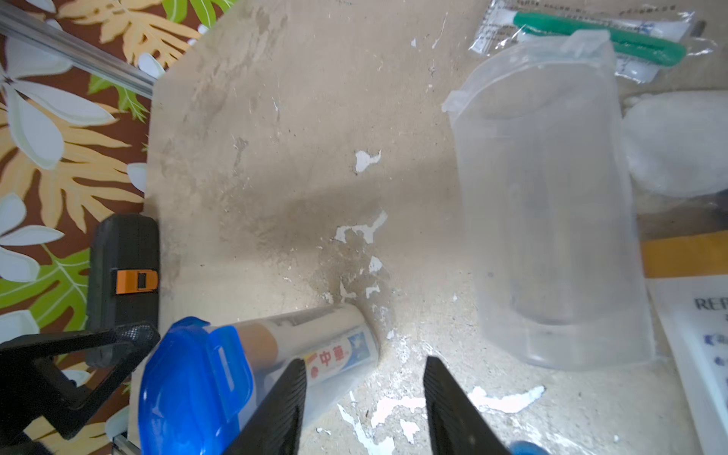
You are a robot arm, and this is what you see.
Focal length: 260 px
> Measured from the camera, is the point at (x=662, y=195) farther than the point at (x=114, y=76)?
[A] Yes [B] No
[B]
> Would the point at (x=418, y=269) be farther from the viewpoint than the point at (x=323, y=204)?
[A] Yes [B] No
[B]
> Say the depth of the point at (x=450, y=77).
[A] 33.6 centimetres [B] 22.0 centimetres
[B]
> What distance separates the point at (x=640, y=75) from the camera?
[A] 15.7 centimetres [B] 8.4 centimetres
[A]
> distance camera the point at (x=368, y=368)
[A] 21.5 centimetres [B] 10.3 centimetres [C] 4.9 centimetres [D] 44.8 centimetres
[A]
